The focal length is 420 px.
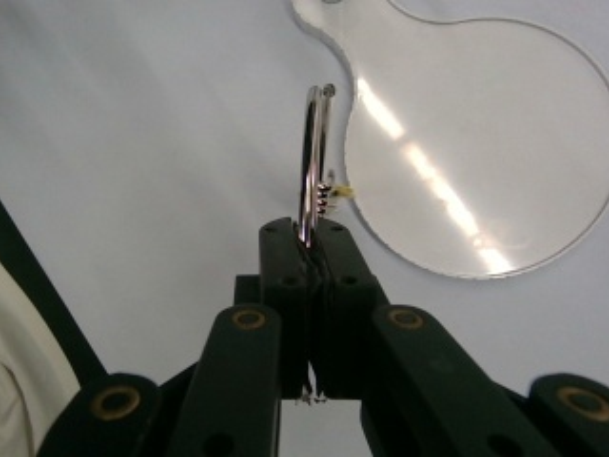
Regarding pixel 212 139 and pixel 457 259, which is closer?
pixel 457 259

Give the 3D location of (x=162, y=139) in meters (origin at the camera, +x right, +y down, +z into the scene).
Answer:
(-0.109, -0.068, 0.309)

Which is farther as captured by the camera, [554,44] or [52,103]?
[52,103]

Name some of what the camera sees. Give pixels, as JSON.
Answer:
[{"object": "thin metal key ring", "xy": [311, 162]}]

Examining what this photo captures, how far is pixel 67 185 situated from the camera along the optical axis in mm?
318

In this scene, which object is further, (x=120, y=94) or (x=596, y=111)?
(x=120, y=94)

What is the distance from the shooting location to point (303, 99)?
29.8 centimetres

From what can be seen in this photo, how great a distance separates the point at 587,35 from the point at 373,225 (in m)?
0.181

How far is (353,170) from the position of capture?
0.285 m

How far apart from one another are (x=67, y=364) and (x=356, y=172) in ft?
1.117

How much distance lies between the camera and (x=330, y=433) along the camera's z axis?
307mm

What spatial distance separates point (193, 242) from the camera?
1.015ft

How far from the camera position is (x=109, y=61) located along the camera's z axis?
31.0cm

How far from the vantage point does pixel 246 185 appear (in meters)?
0.304

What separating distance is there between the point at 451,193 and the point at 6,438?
1.462 ft

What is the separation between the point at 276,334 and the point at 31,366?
0.424 m

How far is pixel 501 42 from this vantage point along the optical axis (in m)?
0.279

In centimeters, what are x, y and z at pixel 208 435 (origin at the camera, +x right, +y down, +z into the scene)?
(-1.1, 2.4, 4.6)
